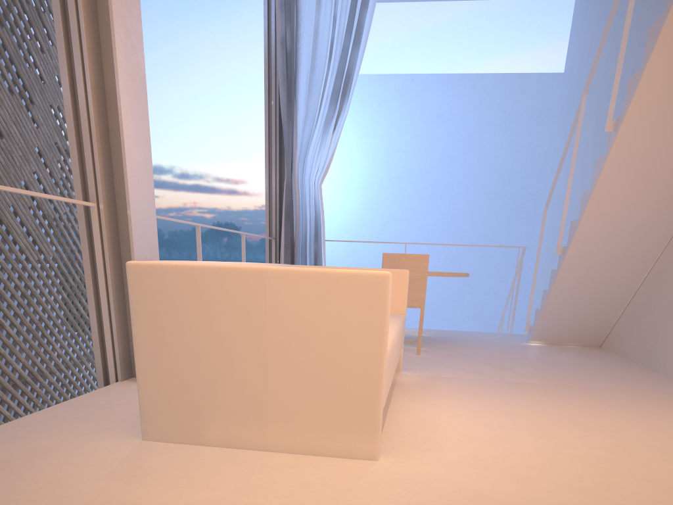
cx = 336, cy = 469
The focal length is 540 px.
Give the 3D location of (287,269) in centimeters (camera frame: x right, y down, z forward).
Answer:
(-9, -36, 96)

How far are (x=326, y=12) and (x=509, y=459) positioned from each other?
114 inches

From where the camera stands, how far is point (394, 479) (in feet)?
3.20

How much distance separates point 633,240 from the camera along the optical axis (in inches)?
84.9

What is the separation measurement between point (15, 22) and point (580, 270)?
372cm

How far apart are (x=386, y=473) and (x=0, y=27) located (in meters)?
3.97

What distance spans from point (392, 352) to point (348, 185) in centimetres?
860

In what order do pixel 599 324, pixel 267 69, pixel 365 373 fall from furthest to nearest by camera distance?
pixel 267 69, pixel 599 324, pixel 365 373

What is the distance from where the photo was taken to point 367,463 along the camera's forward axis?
1.04 m

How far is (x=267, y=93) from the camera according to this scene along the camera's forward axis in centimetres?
293

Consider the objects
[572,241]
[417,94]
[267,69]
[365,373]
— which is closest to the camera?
[365,373]

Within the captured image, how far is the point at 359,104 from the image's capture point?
324 inches

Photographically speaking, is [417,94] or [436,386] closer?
[436,386]

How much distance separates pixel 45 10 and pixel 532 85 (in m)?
6.84

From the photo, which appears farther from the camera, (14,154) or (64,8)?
(14,154)

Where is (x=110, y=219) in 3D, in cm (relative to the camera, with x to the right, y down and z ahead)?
(-63, -70, 151)

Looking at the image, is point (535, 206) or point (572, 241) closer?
point (572, 241)

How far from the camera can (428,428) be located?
1.29 metres

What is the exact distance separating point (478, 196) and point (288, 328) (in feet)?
28.7

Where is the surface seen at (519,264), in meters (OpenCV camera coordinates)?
(1.12, -1.26, 3.30)

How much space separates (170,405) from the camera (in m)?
1.09

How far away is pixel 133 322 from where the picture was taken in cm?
104

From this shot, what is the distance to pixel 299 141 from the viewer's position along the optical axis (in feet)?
9.90
